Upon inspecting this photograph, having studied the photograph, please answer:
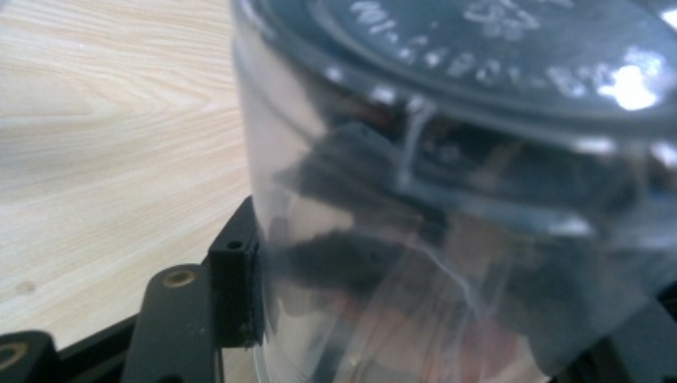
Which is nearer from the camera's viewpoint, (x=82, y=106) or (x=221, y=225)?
(x=82, y=106)

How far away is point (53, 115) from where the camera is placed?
19.2 centimetres

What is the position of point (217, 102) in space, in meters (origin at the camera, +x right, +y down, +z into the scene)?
(-0.120, -0.088, 0.342)

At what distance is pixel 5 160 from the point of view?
0.535 feet

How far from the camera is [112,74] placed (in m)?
0.241

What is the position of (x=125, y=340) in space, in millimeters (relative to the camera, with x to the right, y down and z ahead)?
(-39, 27, 62)

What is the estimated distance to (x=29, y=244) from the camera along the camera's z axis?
0.157 m

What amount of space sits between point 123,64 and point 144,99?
1.12 inches

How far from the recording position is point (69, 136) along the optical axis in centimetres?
19.5

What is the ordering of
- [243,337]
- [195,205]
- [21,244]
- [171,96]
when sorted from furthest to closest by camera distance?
[171,96] → [195,205] → [21,244] → [243,337]

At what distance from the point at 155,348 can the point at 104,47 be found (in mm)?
269

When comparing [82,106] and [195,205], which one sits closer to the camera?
[82,106]

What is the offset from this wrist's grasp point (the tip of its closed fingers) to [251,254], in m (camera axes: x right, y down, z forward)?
(-0.029, 0.007, -0.036)

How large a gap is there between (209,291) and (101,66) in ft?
0.789

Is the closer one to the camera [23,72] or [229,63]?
[23,72]

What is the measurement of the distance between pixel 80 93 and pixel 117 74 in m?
0.040

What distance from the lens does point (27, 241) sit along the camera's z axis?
158 mm

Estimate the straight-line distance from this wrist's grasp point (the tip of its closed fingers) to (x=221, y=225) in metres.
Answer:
0.191

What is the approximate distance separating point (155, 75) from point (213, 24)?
6.17 inches

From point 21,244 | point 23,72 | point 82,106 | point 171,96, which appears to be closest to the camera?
point 21,244

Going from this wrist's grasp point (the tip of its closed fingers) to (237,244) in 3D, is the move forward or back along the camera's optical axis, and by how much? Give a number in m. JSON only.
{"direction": "back", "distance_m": 0.036}

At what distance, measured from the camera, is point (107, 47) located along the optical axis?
247 mm

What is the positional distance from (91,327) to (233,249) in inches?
5.55

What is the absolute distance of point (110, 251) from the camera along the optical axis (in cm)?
18.9

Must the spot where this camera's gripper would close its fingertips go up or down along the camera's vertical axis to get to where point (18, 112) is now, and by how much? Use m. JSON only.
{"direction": "up", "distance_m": 0.048}

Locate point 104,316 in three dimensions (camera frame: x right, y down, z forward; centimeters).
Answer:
(-11.7, 6.3, 17.2)

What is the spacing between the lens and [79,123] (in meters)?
0.203
